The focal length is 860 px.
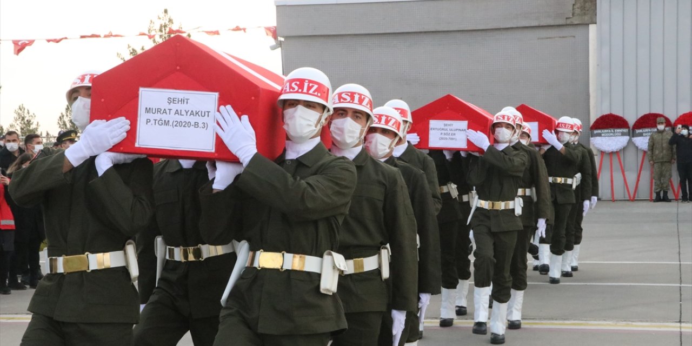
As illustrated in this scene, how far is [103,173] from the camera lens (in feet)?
15.0

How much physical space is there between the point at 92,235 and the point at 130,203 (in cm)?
27

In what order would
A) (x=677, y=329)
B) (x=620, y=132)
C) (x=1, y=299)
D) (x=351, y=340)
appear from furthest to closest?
1. (x=620, y=132)
2. (x=1, y=299)
3. (x=677, y=329)
4. (x=351, y=340)

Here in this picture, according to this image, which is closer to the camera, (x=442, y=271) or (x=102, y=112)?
(x=102, y=112)

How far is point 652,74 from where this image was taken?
22656 mm

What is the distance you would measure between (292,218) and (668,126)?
19999mm

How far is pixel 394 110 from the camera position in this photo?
6973 mm

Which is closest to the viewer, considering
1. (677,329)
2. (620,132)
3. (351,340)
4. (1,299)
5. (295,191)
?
(295,191)

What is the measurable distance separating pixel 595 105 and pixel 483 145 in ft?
49.7

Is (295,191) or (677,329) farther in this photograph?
(677,329)

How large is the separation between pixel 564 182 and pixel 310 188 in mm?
9219

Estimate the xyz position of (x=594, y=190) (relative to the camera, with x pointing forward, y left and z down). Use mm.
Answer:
(14203, -4091, 280)

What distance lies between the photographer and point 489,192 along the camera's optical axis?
29.5ft

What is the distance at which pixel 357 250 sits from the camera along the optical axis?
517 centimetres

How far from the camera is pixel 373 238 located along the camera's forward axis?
5234 mm

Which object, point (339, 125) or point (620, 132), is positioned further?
point (620, 132)

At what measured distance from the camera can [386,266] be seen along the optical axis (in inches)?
207

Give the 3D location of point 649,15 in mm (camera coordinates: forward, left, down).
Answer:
(22594, -7939, -4129)

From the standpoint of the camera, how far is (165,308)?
18.1 feet

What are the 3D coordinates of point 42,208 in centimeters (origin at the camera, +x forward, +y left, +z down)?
(485, 170, 20)

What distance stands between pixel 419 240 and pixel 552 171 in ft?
24.3

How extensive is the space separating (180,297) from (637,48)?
1973 cm

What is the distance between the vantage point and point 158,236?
5844 mm
